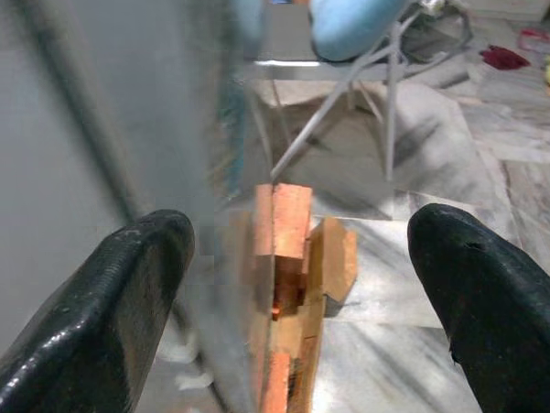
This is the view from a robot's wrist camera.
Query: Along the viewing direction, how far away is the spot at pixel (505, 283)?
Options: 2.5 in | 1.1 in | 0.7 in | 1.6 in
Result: 2.5 in
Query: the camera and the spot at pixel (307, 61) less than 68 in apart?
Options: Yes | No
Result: Yes
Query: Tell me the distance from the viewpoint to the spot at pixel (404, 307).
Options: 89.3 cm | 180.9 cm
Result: 89.3 cm
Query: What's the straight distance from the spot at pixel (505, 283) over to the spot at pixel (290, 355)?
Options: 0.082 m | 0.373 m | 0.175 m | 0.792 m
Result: 0.792 m
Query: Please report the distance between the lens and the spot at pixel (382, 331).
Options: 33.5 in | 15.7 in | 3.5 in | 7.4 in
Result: 33.5 in
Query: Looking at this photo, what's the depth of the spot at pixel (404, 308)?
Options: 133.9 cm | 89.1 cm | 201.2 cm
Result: 89.1 cm
